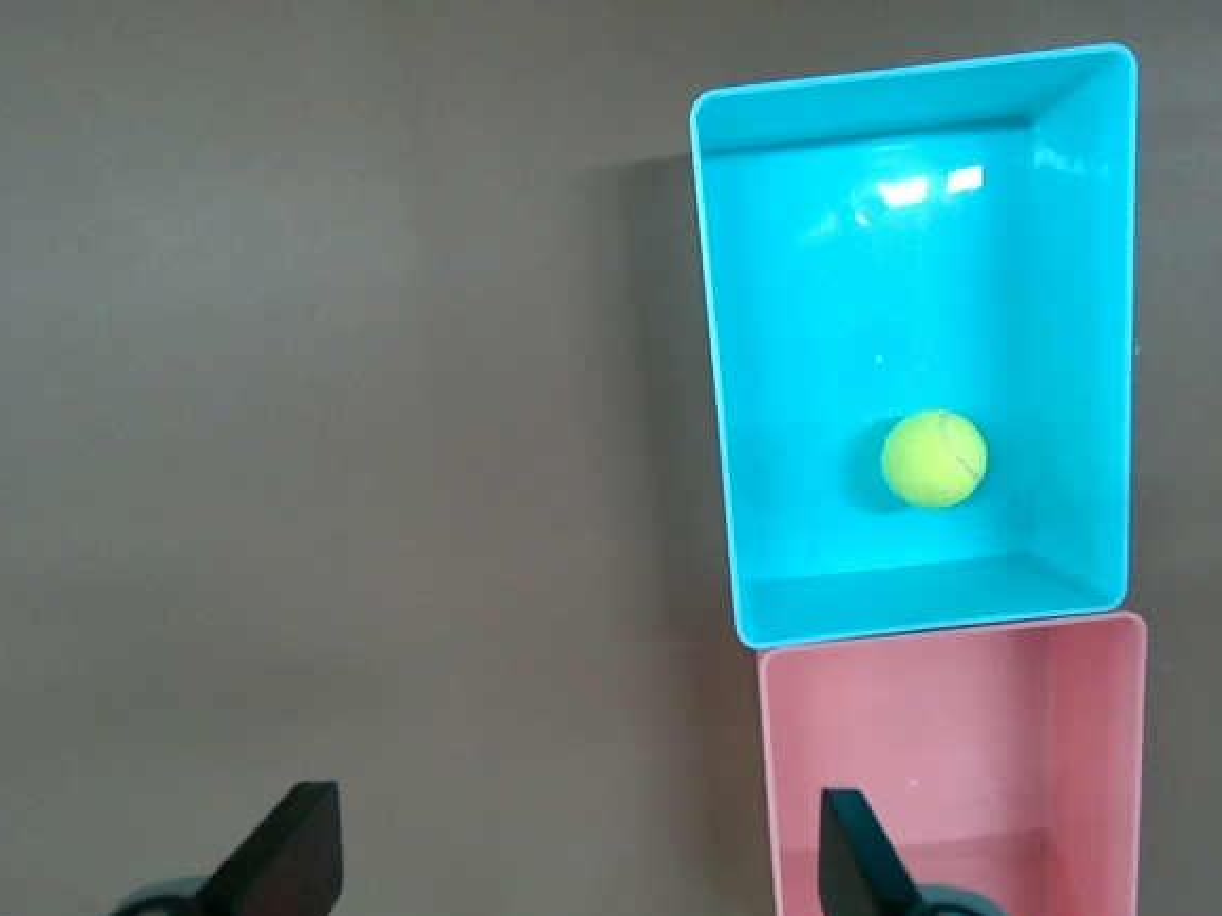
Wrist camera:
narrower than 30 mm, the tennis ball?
no

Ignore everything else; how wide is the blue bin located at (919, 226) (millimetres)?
About 249 mm.

